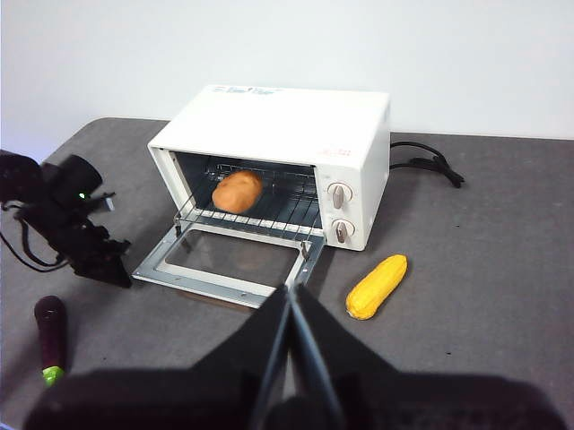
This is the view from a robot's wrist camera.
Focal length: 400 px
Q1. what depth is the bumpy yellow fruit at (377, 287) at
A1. 60.0 cm

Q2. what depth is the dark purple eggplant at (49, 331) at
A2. 62.6 cm

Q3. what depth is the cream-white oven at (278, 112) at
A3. 68.0 cm

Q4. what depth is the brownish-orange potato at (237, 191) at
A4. 66.5 cm

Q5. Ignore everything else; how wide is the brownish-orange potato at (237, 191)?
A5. 8.5 cm

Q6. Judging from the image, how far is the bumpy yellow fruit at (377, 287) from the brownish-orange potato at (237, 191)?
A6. 27.0 cm

